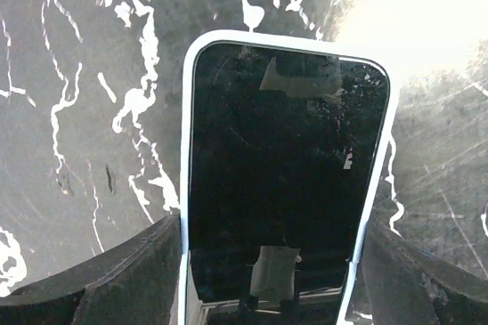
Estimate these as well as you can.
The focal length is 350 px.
1. How far ahead of the fingertips, along the approach axis, is the phone at (288,117) (cm)? Reply in plain English.
Estimated 1.8 cm.
2. How much left-right adjustment before the fingers are lined up with the phone at (288,117) (cm)? Reply in plain English.
Roughly 0.6 cm right.
